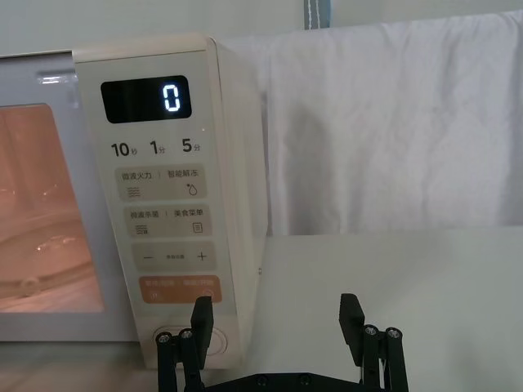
<question>How long is the orange key in reality? I need it in inches. Round it.</question>
<answer>2</answer>
